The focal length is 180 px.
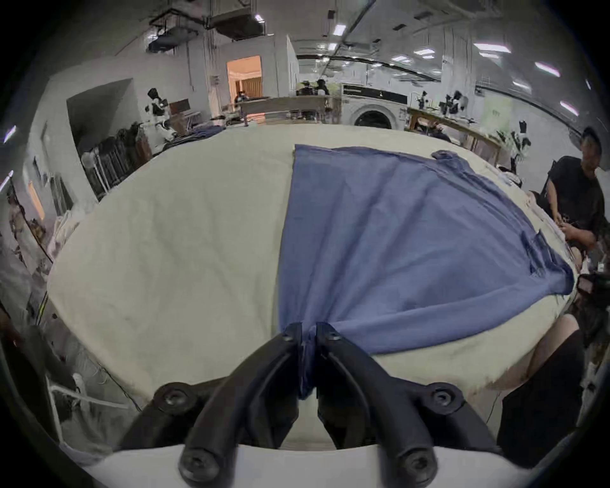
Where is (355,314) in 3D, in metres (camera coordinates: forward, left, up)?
(0.154, -0.046, -0.064)

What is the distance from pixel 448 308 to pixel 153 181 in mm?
662

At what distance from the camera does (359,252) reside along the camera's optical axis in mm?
187

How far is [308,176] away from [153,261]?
10.79 inches

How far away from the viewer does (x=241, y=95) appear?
2466mm

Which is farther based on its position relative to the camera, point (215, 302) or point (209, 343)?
point (215, 302)

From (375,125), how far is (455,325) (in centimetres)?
165.1

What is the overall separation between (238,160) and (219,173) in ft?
0.26

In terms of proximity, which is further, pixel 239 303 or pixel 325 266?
pixel 325 266

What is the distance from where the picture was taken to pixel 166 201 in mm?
280

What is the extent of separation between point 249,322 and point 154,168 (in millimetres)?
685

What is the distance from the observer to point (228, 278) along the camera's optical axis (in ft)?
0.54

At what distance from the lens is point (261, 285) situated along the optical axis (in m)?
0.16

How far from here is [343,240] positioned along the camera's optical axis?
0.20 meters

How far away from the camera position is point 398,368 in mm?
119

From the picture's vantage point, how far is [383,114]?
1.18 m

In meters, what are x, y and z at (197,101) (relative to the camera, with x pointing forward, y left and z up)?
(3.679, 3.249, 4.339)

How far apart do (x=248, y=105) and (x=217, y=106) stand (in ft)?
16.57

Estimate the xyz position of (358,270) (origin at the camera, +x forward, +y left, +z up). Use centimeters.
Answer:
(17.5, -5.3, -2.6)

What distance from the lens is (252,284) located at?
0.16 meters

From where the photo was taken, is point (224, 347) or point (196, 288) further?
point (196, 288)

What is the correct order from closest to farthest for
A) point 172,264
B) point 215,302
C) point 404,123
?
point 215,302 → point 172,264 → point 404,123

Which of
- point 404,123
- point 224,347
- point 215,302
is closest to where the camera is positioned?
point 224,347
